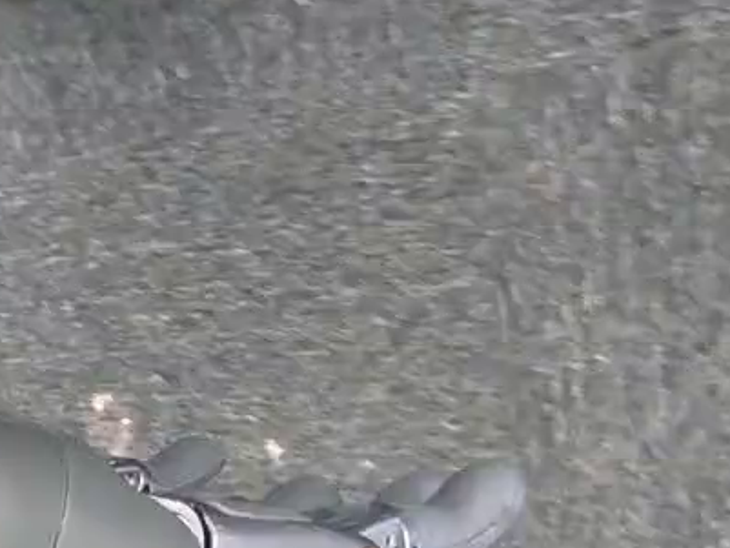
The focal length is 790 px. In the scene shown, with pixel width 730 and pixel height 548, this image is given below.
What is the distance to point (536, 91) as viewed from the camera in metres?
0.715

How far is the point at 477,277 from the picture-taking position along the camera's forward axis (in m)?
0.744

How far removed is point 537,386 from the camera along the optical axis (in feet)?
2.459

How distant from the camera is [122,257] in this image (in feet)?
2.611

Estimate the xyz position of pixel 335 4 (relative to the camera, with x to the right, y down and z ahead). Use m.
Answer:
(-0.028, -0.248, 0.731)

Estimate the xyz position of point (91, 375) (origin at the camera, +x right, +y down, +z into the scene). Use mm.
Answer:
(-293, 109, 822)

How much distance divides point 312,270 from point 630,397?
319 mm

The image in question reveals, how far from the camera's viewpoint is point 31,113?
79.1 cm

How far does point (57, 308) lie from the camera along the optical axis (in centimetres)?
81.6

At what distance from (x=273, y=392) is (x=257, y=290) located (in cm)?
10.5

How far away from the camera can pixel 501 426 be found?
2.495ft

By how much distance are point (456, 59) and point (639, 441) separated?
0.390 m

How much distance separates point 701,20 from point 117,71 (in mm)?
537

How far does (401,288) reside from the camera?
75.6 centimetres

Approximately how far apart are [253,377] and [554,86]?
15.63 inches

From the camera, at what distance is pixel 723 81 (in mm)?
692

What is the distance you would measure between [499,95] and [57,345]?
1.701 feet

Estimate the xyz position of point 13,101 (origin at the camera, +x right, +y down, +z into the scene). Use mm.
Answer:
(-364, -179, 792)
